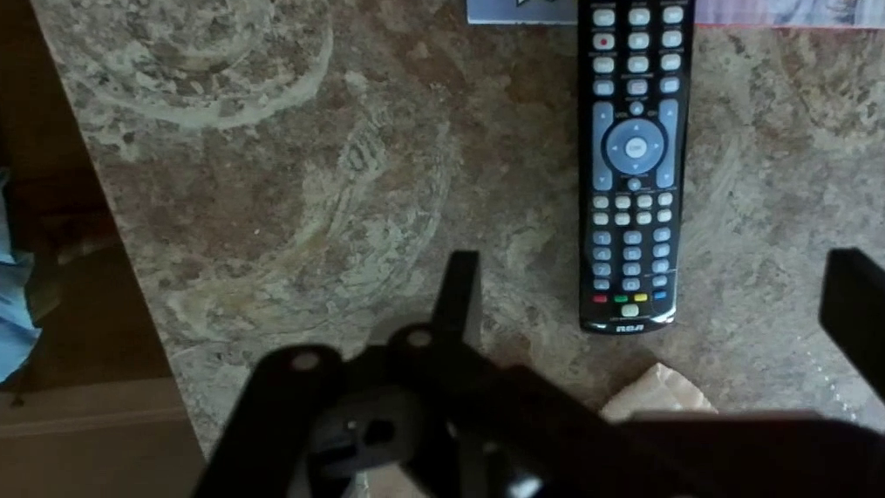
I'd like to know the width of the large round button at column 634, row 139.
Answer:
Around 2.4 centimetres
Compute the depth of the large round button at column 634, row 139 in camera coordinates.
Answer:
Around 25.8 centimetres
